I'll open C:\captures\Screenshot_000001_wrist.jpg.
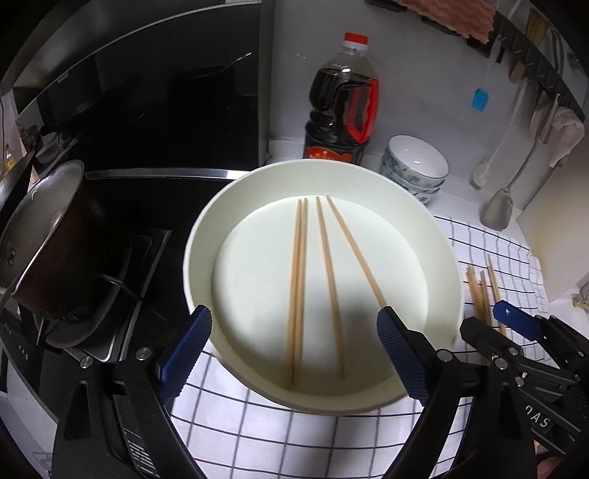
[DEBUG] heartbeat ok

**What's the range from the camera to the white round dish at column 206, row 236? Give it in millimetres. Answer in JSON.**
{"value_mm": 228}

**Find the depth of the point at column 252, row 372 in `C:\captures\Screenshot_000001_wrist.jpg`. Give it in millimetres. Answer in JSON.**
{"value_mm": 181}

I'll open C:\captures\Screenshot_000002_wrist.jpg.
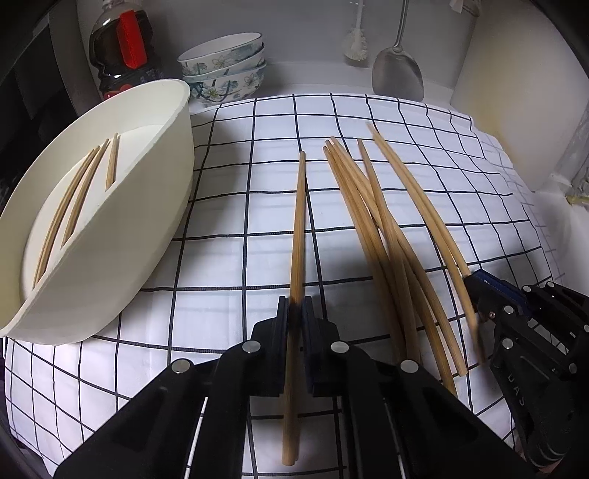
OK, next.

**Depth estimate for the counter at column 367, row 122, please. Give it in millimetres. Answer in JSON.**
{"value_mm": 232}

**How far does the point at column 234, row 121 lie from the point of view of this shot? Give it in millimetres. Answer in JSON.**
{"value_mm": 222}

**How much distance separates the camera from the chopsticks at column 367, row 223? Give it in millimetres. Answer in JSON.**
{"value_mm": 158}

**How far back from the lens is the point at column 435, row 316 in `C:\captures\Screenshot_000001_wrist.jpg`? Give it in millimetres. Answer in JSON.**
{"value_mm": 213}

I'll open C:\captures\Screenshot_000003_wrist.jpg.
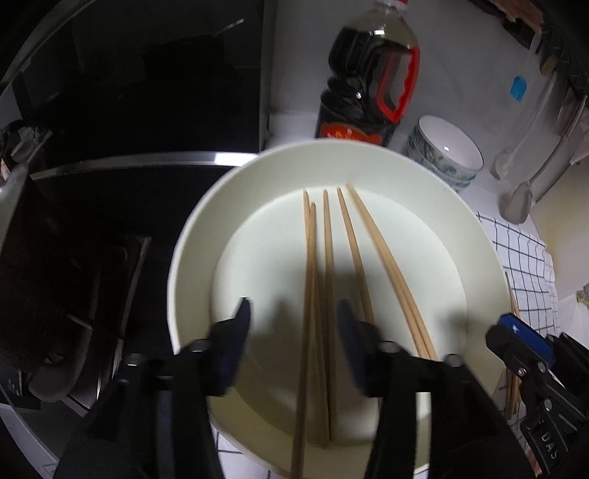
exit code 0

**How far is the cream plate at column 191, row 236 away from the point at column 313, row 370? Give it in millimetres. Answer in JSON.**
{"value_mm": 132}

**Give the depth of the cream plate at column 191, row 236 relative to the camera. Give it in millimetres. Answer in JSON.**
{"value_mm": 142}

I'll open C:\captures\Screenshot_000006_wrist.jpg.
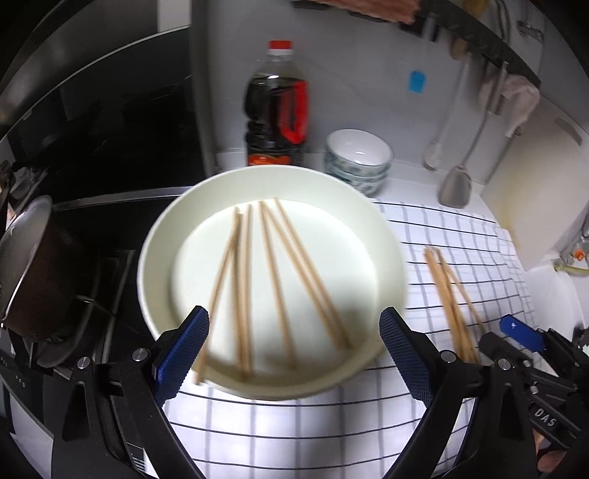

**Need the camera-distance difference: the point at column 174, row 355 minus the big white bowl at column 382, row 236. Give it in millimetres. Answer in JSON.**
{"value_mm": -200}

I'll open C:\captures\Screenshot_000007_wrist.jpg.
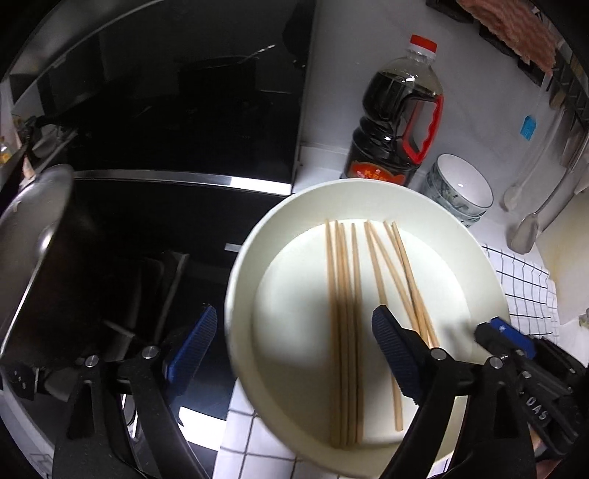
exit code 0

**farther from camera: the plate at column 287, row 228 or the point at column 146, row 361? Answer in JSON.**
{"value": "plate at column 287, row 228"}

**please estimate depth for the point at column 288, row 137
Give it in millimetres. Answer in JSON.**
{"value_mm": 267}

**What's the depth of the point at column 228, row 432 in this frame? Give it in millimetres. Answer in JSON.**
{"value_mm": 139}

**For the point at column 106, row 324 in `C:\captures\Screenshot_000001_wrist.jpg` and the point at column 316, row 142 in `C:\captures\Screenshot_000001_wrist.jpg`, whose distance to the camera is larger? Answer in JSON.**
{"value": "point at column 316, row 142 in `C:\\captures\\Screenshot_000001_wrist.jpg`"}

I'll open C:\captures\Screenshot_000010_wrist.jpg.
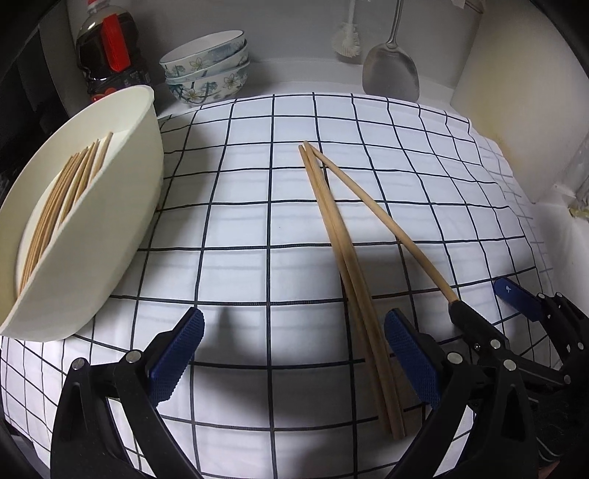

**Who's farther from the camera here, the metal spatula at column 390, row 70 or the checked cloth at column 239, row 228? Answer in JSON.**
{"value": "metal spatula"}

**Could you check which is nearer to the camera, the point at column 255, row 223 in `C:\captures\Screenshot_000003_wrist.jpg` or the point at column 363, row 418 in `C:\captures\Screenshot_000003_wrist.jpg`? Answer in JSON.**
{"value": "point at column 363, row 418 in `C:\\captures\\Screenshot_000003_wrist.jpg`"}

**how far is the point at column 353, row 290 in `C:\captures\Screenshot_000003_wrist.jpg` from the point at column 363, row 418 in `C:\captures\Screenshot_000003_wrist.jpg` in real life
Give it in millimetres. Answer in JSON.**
{"value_mm": 114}

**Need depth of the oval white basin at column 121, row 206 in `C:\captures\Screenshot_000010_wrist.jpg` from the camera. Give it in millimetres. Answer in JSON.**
{"value_mm": 106}

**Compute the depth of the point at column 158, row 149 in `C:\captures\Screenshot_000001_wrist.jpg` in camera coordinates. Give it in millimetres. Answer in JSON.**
{"value_mm": 342}

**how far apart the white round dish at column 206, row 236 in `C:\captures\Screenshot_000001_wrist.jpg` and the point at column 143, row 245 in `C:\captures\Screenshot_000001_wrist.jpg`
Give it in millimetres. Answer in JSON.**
{"value_mm": 137}

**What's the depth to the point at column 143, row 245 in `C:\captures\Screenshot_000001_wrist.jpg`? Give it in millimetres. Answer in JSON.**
{"value_mm": 278}

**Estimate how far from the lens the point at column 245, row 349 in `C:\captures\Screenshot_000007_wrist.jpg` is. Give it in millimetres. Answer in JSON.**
{"value_mm": 159}

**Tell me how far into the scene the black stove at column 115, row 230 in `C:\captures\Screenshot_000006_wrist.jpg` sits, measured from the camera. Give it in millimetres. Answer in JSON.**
{"value_mm": 322}

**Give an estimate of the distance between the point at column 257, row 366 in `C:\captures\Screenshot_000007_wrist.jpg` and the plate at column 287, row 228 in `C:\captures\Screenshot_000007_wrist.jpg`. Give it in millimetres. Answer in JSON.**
{"value_mm": 135}

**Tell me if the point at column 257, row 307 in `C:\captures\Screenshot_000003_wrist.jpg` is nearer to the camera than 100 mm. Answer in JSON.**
{"value": false}

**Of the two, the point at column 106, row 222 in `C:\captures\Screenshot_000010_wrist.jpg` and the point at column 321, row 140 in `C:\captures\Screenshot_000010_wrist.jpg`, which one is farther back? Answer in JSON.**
{"value": "point at column 321, row 140 in `C:\\captures\\Screenshot_000010_wrist.jpg`"}

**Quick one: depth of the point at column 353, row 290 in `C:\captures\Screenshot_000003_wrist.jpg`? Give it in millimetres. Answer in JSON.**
{"value_mm": 193}

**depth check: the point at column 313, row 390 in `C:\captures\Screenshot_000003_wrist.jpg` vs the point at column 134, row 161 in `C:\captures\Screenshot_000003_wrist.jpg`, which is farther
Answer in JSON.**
{"value": "point at column 134, row 161 in `C:\\captures\\Screenshot_000003_wrist.jpg`"}

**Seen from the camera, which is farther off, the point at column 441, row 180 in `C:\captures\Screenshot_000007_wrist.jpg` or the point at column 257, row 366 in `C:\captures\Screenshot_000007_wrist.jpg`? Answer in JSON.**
{"value": "point at column 441, row 180 in `C:\\captures\\Screenshot_000007_wrist.jpg`"}

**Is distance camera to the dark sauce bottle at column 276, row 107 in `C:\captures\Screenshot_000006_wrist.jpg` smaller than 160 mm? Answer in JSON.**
{"value": false}

